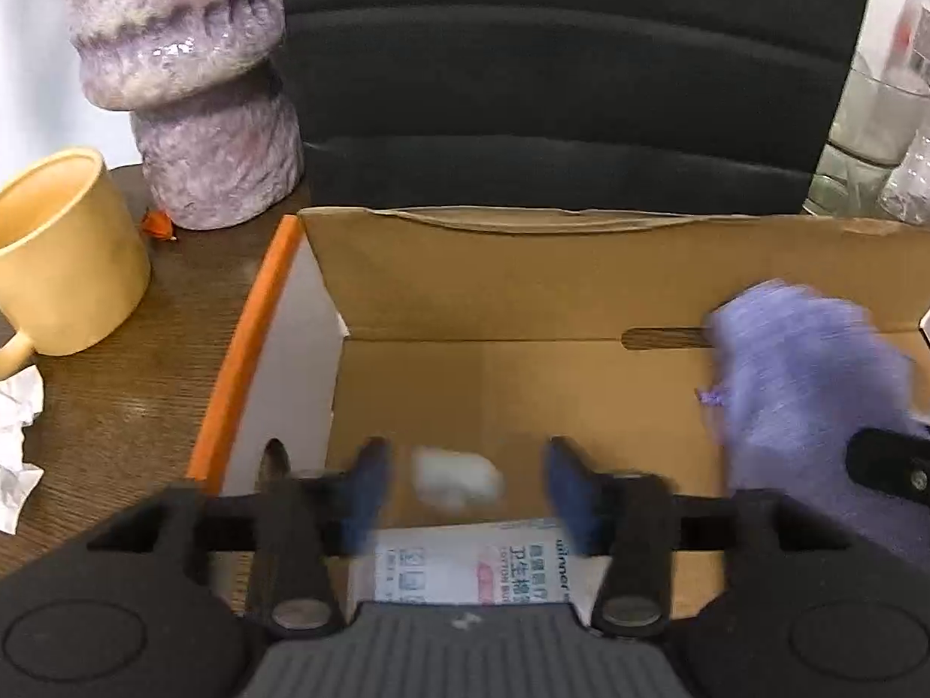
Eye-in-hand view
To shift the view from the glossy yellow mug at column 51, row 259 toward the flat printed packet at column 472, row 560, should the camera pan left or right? Right
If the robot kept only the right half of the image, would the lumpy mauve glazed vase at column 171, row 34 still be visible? No
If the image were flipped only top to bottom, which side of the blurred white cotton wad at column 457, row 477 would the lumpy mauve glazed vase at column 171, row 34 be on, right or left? Left
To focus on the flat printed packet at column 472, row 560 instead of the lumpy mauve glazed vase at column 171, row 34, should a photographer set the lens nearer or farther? Nearer
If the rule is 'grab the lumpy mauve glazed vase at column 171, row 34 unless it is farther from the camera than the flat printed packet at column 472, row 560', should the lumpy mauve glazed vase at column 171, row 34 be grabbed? No
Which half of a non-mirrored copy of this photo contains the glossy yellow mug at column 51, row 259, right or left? Left
